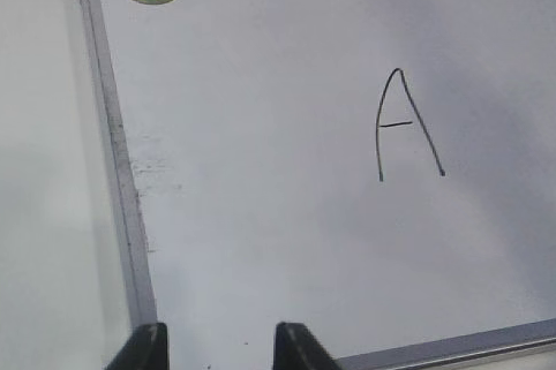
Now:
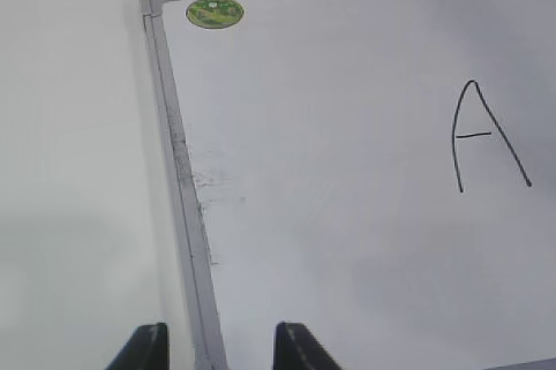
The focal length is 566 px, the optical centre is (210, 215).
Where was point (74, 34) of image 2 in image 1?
[5, 3]
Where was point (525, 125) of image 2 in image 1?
[442, 115]
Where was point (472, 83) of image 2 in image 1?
[397, 71]
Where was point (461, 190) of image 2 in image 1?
[381, 179]
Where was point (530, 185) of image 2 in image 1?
[443, 174]
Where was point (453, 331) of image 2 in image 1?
[368, 313]
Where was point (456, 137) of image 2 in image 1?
[379, 126]
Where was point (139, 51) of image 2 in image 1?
[74, 25]
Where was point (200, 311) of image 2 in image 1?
[137, 298]
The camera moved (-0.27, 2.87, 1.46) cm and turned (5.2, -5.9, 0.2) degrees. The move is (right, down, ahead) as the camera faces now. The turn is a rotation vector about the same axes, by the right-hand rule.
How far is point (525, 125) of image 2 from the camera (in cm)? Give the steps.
Same point in image 1: (442, 115)
Lens distortion: small
With the camera's turn undone = (442, 115) rotated by (-5.2, 5.9, -0.2) degrees = (510, 163)
Parallax in y = 163 - 125 = 38 px
Pixels from centre = 163 - 215 = -52 px
Depth = (focal length * move down - pixels from centre * move ahead) / parallax = (566 * 2.87 - (-52) * 1.46) / 38 = (1624.42 - (-75.92)) / 38 = 1700.34 / 38 = 44.7 cm
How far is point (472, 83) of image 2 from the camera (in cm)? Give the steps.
Same point in image 1: (397, 71)
Lens distortion: small
With the camera's turn undone = (397, 71) rotated by (-5.2, 5.9, -0.2) degrees = (459, 119)
Parallax in y = 119 - 83 = 36 px
Pixels from centre = 119 - 215 = -96 px
Depth = (focal length * move down - pixels from centre * move ahead) / parallax = (566 * 2.87 - (-96) * 1.46) / 36 = (1624.42 - (-140.16)) / 36 = 1764.58 / 36 = 49.0 cm
